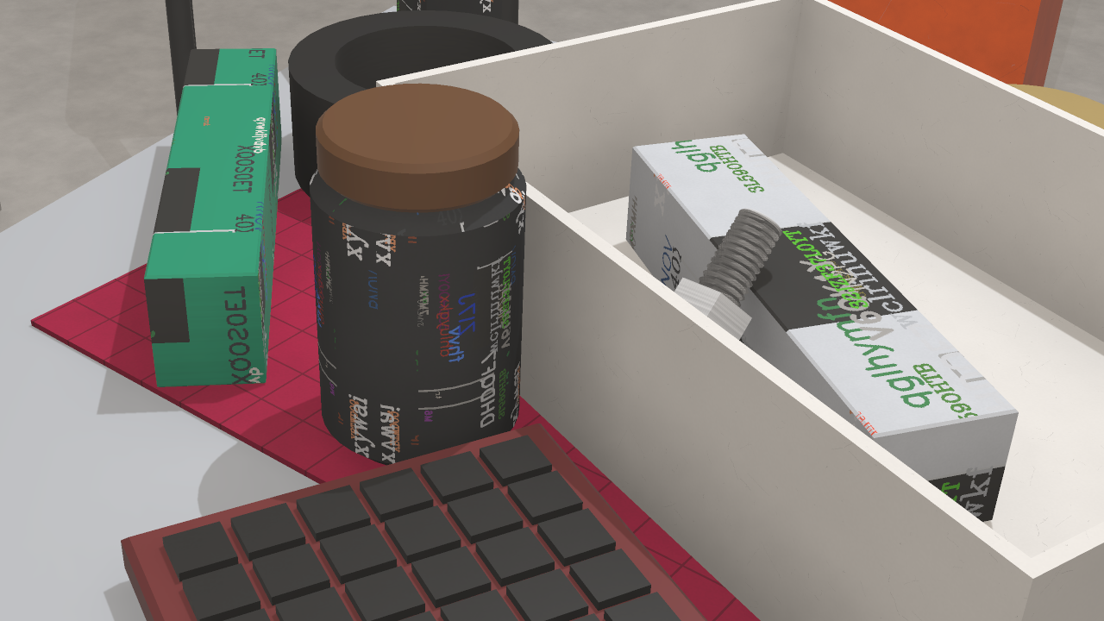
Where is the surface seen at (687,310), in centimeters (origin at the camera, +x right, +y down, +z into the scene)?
(3.7, 0.0, 40.8)

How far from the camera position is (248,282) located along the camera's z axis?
0.48 metres

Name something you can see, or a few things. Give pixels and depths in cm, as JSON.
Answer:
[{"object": "bolt", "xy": [733, 271], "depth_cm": 47.2}]

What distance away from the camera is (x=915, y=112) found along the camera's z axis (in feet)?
1.92

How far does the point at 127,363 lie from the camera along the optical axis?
508 mm

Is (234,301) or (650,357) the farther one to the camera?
(234,301)

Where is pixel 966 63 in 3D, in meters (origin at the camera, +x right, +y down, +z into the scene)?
(0.486, -0.290, 1.768)

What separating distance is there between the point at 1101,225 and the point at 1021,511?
0.409 feet

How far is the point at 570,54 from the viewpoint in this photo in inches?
22.34

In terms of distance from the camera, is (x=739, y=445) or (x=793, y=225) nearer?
(x=739, y=445)

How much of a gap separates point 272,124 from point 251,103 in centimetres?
1.2

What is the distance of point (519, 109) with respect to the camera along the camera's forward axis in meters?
0.57

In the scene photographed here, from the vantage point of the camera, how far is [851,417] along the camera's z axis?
426 mm

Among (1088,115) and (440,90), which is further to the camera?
(1088,115)

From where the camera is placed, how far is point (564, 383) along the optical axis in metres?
0.47

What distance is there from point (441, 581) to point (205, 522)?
0.235ft

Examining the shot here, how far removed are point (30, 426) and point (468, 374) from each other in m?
0.15

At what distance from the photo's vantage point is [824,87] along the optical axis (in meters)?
0.62
